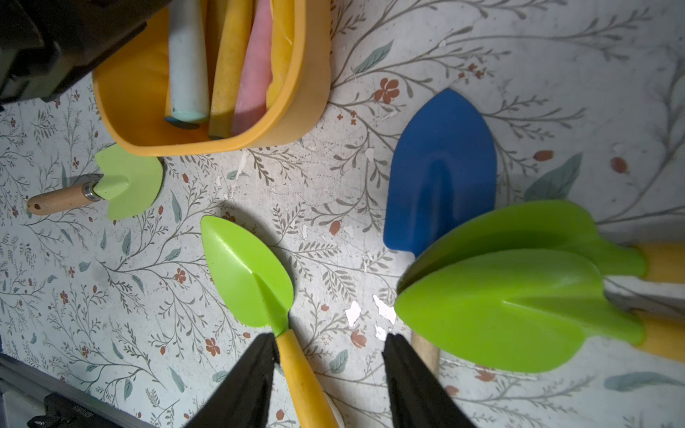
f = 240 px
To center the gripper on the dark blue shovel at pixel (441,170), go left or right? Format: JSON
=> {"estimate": "right"}
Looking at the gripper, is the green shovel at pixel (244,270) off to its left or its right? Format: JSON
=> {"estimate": "left"}
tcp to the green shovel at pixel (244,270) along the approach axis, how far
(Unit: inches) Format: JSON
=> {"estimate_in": 4.1}
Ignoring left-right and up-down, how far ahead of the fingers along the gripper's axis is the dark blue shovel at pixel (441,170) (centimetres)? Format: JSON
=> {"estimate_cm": 8.2}
